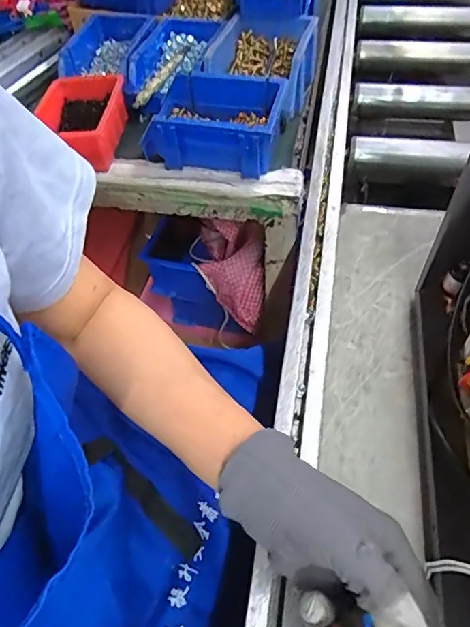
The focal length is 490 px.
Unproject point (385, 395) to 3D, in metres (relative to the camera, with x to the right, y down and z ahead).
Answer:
(0.133, 0.072, 0.429)

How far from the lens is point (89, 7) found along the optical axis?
77.3 cm

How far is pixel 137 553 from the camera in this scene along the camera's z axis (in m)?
0.479

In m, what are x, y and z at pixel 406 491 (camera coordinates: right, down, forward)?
(0.132, 0.137, 0.376)

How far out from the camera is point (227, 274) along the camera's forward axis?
2.284 feet

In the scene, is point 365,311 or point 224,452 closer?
point 224,452

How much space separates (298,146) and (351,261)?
0.187m

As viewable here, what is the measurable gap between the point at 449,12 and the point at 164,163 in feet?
2.270

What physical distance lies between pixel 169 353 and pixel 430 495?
0.225m

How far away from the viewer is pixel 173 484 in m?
0.485

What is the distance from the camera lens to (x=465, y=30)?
925 millimetres

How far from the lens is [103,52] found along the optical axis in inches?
28.92

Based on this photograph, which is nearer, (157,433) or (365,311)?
(157,433)

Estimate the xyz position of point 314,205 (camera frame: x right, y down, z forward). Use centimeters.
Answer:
(9.5, -12.9, 58.2)

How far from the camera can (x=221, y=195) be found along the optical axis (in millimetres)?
570

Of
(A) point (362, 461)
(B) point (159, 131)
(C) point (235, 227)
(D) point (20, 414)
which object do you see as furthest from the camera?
(C) point (235, 227)

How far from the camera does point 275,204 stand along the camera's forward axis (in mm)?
563

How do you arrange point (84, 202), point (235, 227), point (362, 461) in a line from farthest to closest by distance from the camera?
1. point (235, 227)
2. point (362, 461)
3. point (84, 202)

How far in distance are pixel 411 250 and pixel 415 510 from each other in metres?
0.274

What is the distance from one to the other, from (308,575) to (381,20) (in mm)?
1006

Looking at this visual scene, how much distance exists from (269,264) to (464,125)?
411 mm

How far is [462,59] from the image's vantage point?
2.748 feet
